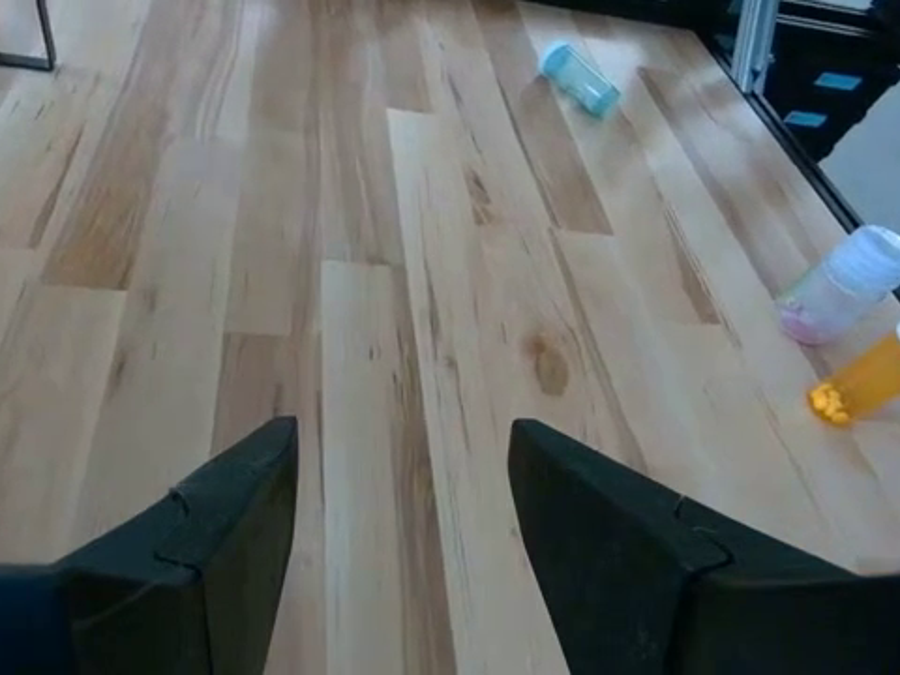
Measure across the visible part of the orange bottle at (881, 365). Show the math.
Physical span: about 2.4 cm
Edge pixels: (872, 348), (898, 394)
Span in the image = sqrt((898 - 872)^2 + (394 - 348)^2) = 53 px
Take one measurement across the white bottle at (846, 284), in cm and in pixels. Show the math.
Physical span: about 3.3 cm
Edge pixels: (825, 259), (867, 310)
Span in the image = sqrt((867 - 825)^2 + (310 - 259)^2) = 66 px
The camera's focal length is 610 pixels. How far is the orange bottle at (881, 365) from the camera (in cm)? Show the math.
Depth = focal length * physical span / span in the image = 610 * 2.4 / 53 = 27.6 cm
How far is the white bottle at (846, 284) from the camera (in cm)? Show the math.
Depth = focal length * physical span / span in the image = 610 * 3.3 / 66 = 30.5 cm
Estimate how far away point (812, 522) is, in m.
0.269
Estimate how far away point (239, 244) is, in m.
0.304
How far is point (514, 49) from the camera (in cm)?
48.5
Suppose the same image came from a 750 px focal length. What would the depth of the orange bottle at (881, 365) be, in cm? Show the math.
Depth = focal length * physical span / span in the image = 750 * 2.4 / 53 = 34.0 cm
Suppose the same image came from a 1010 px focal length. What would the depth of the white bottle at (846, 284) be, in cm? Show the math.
Depth = focal length * physical span / span in the image = 1010 * 3.3 / 66 = 50.5 cm
